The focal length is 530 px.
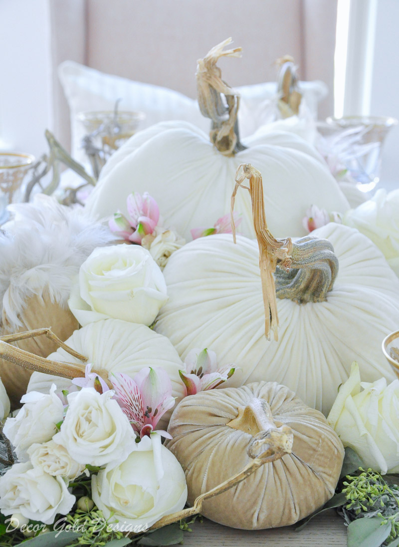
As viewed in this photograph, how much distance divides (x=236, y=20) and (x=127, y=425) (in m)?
2.01

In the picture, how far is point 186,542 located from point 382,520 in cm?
15

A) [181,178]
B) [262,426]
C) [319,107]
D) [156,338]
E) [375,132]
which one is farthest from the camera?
[319,107]

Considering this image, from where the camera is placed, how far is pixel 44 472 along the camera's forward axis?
37 centimetres

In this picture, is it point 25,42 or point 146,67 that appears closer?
point 146,67

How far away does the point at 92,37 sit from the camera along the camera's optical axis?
2123 mm

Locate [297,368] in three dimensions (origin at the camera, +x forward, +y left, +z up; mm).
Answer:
(494, -91, -89)

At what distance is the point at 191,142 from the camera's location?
692 mm

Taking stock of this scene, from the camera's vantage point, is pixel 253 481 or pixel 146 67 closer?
pixel 253 481

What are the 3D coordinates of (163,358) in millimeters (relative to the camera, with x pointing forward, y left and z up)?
(478, 32, -77)

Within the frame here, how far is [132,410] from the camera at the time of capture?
424 millimetres

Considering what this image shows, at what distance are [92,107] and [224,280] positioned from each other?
145 cm

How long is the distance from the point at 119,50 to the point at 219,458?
6.60ft

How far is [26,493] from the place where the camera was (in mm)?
365

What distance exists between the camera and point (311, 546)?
0.40 m

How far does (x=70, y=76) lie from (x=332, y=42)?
0.99 metres

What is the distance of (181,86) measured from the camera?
2.09 metres

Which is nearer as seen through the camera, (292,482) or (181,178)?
(292,482)

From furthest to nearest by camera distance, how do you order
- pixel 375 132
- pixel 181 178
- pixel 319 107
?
1. pixel 319 107
2. pixel 375 132
3. pixel 181 178

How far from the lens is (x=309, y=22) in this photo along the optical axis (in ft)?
6.75

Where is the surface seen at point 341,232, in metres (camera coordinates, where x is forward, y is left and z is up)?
(0.60, -0.16, 0.05)

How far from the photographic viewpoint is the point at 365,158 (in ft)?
3.80

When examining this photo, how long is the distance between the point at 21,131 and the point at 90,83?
140 centimetres
